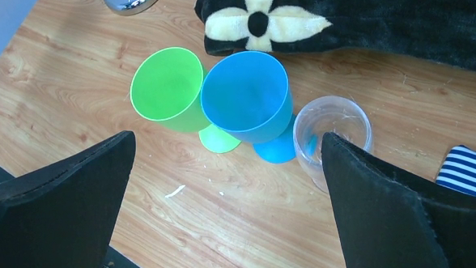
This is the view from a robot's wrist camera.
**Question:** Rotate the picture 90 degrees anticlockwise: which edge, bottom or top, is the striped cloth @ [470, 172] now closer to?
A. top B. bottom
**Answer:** A. top

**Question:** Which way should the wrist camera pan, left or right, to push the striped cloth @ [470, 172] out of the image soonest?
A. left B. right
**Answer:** A. left

